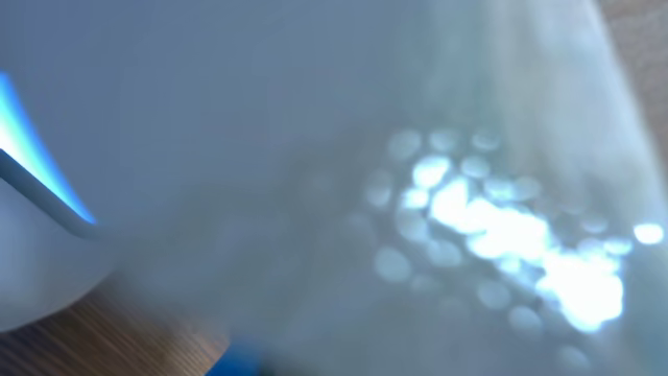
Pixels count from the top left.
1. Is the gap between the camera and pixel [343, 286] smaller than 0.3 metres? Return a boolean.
true
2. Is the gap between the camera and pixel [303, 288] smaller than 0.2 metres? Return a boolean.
true
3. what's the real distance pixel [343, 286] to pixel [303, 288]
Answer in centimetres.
1.5 centimetres
